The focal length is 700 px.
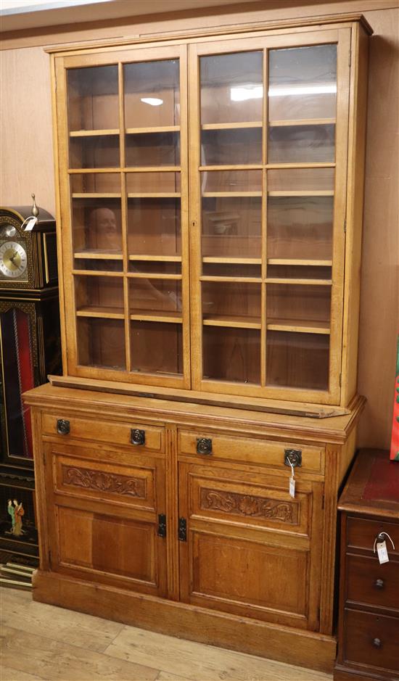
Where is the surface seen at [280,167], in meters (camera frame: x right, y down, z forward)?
(0.28, -0.59, 2.38)

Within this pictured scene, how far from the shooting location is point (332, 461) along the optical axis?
2.34 m

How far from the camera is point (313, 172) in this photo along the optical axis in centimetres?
236

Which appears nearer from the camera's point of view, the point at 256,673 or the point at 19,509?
the point at 256,673

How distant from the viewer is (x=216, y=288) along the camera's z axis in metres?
2.59

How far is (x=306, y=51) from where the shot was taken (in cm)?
230

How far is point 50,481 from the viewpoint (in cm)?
284

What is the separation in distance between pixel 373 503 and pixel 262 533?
42 cm

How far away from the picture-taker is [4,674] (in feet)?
8.13

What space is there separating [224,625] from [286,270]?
4.36 feet

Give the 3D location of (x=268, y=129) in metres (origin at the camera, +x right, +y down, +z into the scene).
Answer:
(0.24, -0.72, 2.39)

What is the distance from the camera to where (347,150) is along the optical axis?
7.48ft

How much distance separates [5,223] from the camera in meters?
2.89

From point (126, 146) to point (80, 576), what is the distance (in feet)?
5.64

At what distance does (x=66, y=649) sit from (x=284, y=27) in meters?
2.34

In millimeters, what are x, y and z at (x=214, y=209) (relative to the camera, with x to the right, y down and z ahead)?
(54, -475, 2521)

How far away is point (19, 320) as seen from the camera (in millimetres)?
2955

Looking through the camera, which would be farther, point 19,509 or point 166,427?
point 19,509

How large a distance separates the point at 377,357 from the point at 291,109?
0.97 meters

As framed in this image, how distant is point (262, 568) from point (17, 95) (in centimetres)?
228
